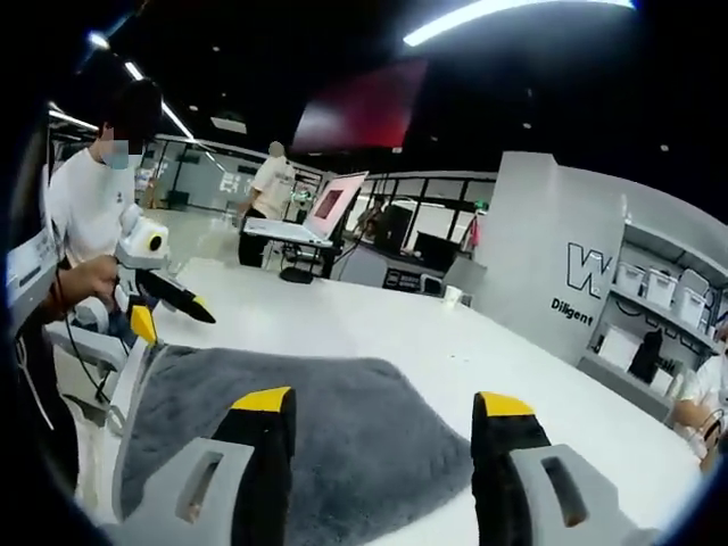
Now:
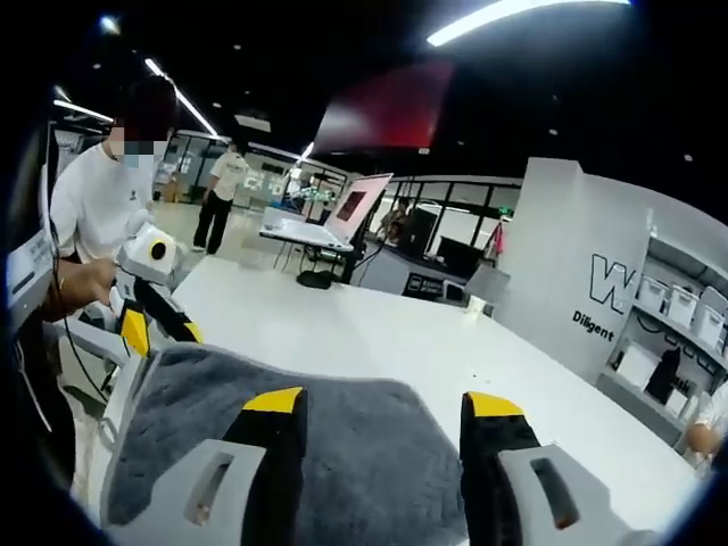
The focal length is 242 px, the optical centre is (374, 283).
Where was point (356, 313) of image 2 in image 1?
[339, 305]
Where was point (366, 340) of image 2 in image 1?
[350, 329]
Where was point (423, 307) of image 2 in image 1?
[404, 299]
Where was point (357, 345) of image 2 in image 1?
[342, 333]
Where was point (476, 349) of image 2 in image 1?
[456, 335]
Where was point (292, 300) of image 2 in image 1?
[277, 295]
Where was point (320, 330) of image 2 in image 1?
[305, 322]
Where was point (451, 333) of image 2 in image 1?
[430, 322]
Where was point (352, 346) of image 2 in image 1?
[337, 335]
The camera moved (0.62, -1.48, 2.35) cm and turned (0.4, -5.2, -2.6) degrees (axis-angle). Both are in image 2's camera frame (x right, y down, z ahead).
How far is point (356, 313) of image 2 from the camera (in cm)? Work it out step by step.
In image 1: (339, 305)
Lens distortion: small
Corrected for the turn = (339, 305) rotated by (-0.4, 5.2, 2.6) degrees = (360, 305)
Shift in y = 305 - 313 = -8 px, too small to triangulate
Estimated depth ≈ 56.5 cm
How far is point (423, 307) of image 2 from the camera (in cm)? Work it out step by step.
In image 1: (404, 299)
Lens distortion: small
Corrected for the turn = (404, 299) rotated by (-0.4, 5.2, 2.6) degrees = (426, 303)
Shift in y = 303 - 307 = -4 px, too small to triangulate
Estimated depth ≈ 78.8 cm
